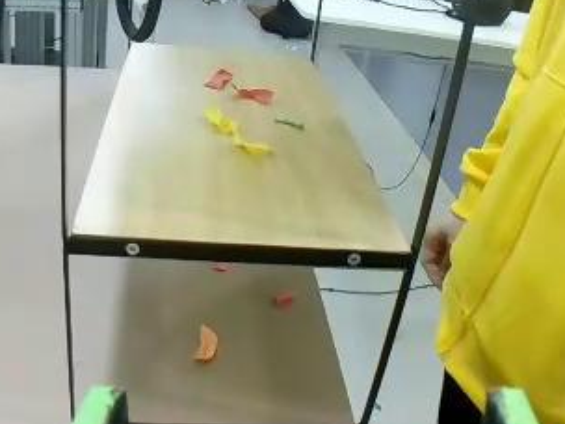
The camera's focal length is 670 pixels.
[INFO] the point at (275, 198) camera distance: 43 cm
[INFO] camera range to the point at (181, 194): 41 cm
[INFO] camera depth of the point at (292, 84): 63 cm
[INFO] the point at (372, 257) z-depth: 39 cm
